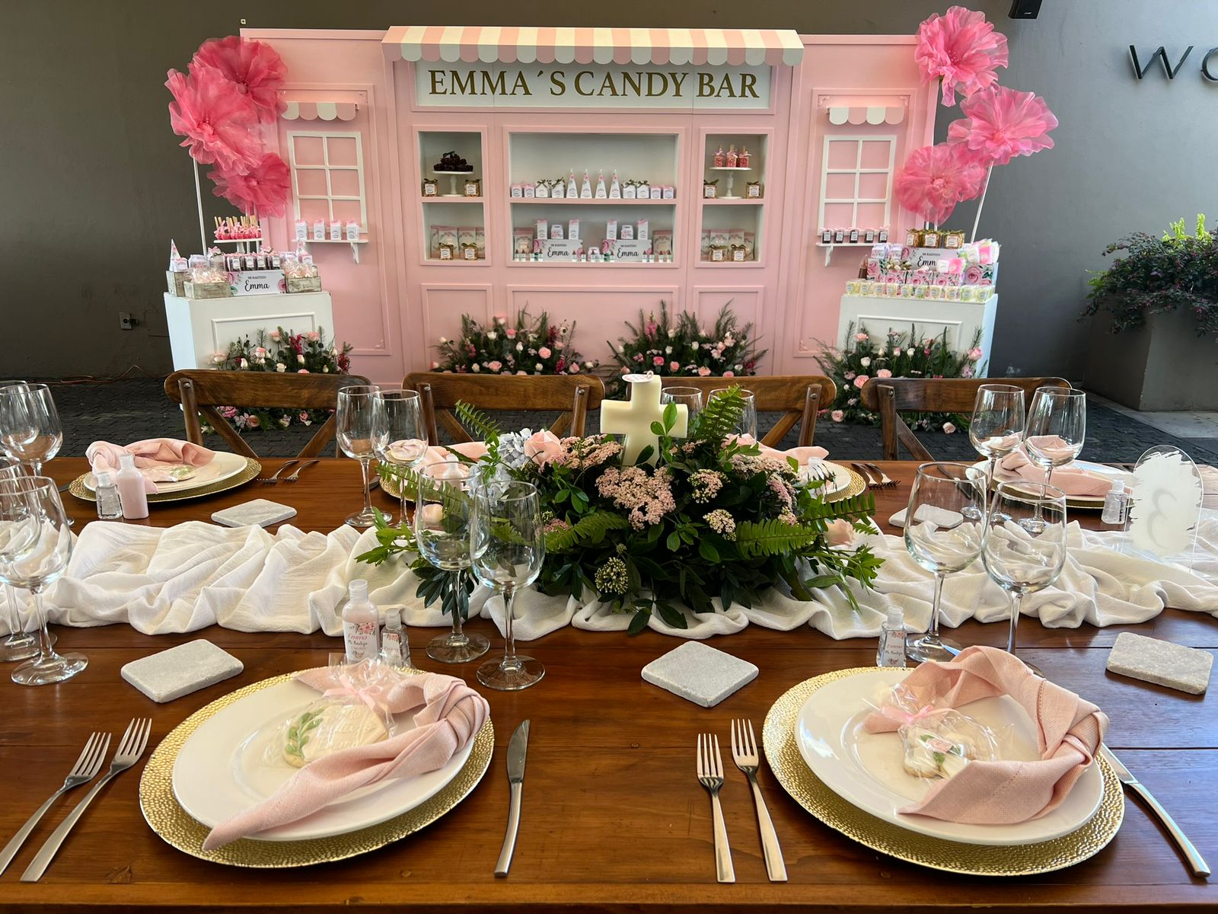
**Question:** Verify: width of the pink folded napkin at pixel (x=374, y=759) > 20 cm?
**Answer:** No.

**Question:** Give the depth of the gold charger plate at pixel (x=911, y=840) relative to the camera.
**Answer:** 95.3 cm.

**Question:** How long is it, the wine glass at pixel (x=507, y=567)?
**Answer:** 20.5 cm.

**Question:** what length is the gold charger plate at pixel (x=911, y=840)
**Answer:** 27.6 cm.

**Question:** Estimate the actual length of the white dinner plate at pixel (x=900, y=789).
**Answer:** 27.7 cm.

